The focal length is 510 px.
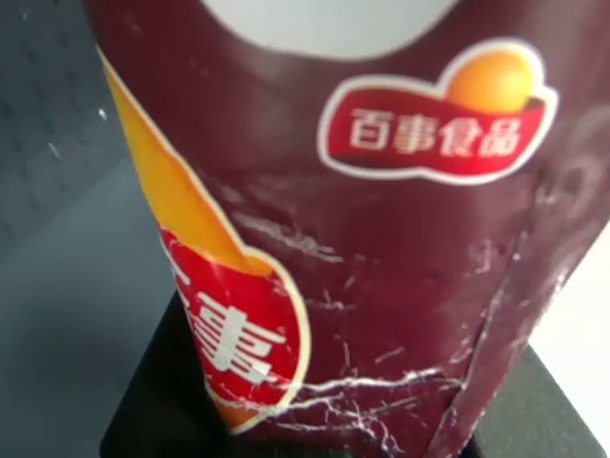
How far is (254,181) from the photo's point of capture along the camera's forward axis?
0.139ft

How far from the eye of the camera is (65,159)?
1.197ft

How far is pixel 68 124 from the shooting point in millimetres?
358

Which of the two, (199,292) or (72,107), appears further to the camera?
(72,107)

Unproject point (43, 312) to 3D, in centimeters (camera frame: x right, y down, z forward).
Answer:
(-15.6, 5.0, 29.9)

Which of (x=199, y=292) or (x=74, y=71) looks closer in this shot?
(x=199, y=292)

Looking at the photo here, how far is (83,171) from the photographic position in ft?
1.26

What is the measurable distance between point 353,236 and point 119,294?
303 millimetres

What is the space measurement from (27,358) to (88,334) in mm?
34

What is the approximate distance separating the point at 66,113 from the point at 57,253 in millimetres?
100

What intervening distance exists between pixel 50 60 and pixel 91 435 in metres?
0.23

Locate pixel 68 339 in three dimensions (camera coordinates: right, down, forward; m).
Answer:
(-0.137, 0.064, 0.291)

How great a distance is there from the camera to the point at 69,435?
0.26m

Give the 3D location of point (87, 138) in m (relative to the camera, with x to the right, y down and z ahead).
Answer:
(-0.164, -0.067, 0.380)

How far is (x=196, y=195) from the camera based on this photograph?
0.04 metres

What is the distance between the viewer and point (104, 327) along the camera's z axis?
0.989 feet

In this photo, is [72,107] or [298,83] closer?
[298,83]

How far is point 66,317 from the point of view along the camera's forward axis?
301 millimetres

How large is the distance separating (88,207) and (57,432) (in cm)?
16.3

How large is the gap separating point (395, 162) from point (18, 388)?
0.29m

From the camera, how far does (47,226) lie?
34.5 centimetres
